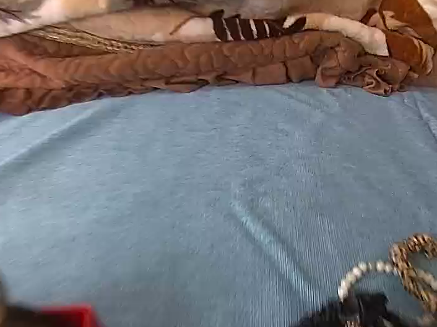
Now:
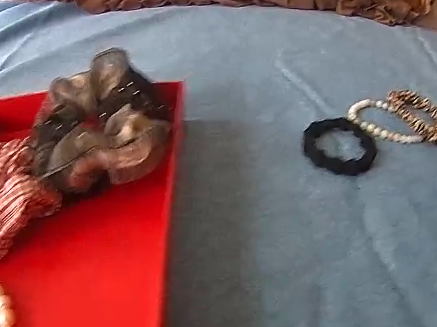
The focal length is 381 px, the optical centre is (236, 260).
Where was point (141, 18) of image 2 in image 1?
[62, 129]
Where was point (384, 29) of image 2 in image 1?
[377, 105]
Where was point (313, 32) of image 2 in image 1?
[286, 131]
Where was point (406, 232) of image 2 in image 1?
out of view
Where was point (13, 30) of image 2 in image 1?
out of view
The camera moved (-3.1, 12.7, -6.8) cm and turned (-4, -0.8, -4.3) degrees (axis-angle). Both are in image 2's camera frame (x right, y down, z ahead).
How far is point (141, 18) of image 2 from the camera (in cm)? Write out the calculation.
Same point in image 1: (62, 129)
Lens distortion: too large to triangulate
Depth by eye ≈ 36.2 cm
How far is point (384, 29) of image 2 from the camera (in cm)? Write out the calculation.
Same point in image 1: (377, 105)
Lens distortion: too large to triangulate
Depth by eye ≈ 38.2 cm
